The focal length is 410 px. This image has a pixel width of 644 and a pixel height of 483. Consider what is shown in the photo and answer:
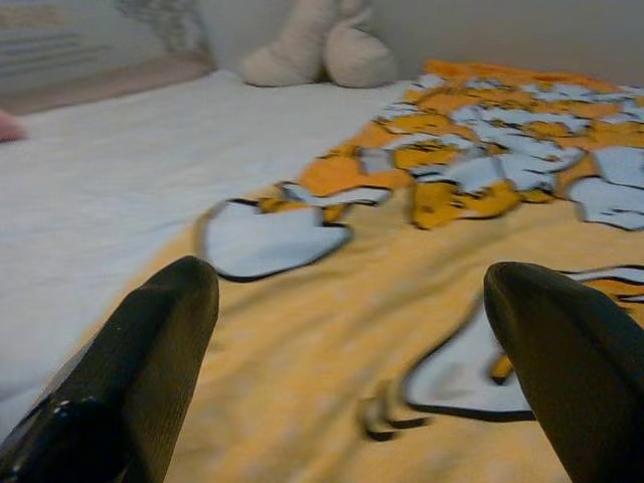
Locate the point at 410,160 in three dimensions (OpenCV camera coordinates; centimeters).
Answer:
(12.2, -10.7, 56.8)

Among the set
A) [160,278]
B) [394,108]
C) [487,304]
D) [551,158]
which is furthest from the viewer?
[394,108]

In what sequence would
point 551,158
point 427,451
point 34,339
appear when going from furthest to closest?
point 551,158
point 34,339
point 427,451

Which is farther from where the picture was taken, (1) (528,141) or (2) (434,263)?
(1) (528,141)

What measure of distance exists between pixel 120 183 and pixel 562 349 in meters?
0.62

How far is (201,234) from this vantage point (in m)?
0.37

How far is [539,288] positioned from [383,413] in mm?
168

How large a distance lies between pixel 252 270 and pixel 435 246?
16.0 centimetres

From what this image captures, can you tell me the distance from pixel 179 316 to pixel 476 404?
0.20 m

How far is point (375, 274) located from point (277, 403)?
130 mm

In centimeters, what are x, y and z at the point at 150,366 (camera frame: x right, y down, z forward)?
(-2.6, 2.0, 6.3)

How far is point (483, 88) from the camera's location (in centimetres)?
100.6

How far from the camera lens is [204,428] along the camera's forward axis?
238mm

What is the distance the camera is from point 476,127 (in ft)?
2.37

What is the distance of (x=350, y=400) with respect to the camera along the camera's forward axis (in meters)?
0.23

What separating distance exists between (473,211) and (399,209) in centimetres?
7.4

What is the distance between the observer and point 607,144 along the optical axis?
63.1 cm

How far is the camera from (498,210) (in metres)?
0.42

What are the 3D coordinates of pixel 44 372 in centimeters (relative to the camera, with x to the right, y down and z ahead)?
(-19.9, 9.7, 29.7)

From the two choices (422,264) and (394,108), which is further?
(394,108)

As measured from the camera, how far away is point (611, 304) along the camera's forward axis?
0.07 meters

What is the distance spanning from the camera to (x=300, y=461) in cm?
21.6
